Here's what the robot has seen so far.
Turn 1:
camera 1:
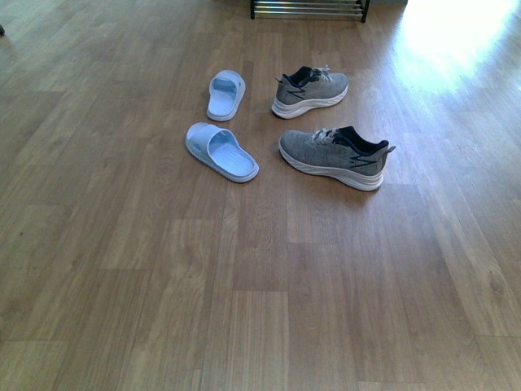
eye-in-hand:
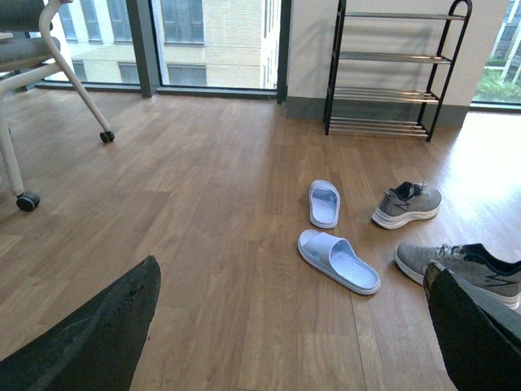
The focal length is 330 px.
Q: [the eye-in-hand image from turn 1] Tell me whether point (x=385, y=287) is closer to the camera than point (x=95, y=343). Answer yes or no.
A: No
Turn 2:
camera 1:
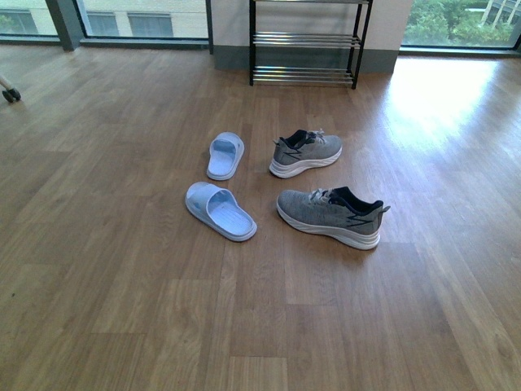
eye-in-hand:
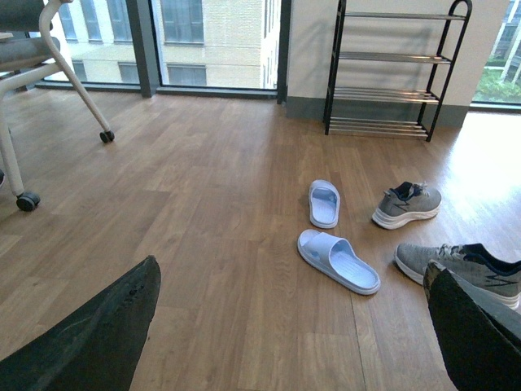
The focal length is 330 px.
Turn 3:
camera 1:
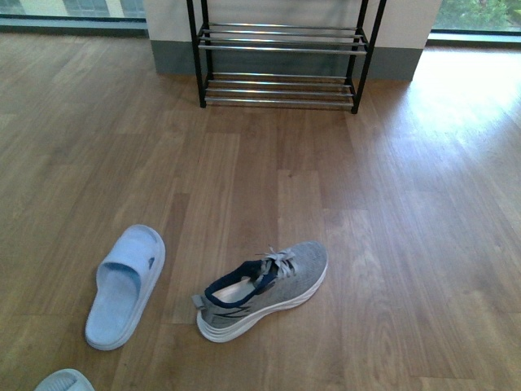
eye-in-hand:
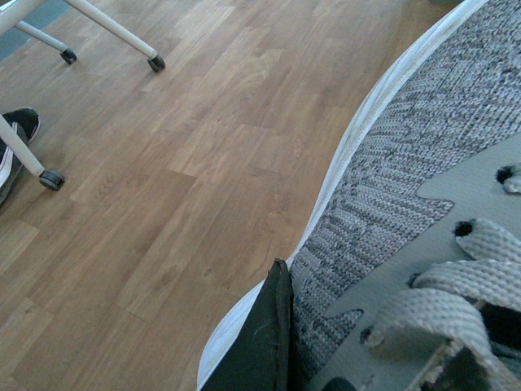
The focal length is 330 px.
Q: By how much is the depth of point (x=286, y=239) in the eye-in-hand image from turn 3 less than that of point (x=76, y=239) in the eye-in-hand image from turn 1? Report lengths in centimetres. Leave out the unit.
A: 24.1
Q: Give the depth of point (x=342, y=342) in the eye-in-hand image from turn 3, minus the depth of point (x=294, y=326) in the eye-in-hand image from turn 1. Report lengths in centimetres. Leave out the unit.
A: -59.0
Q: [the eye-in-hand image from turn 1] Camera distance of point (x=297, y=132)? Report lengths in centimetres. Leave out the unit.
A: 160.5
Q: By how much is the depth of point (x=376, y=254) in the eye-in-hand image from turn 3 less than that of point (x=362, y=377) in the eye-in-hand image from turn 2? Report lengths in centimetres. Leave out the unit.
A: 49.5
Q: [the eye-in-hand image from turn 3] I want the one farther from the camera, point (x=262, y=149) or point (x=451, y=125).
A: point (x=262, y=149)
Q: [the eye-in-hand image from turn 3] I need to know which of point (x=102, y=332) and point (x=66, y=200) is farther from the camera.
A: point (x=66, y=200)
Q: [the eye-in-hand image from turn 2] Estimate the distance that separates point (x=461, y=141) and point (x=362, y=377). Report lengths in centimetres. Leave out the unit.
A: 136.7
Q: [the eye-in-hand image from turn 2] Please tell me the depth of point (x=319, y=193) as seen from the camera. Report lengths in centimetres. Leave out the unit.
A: 104.0
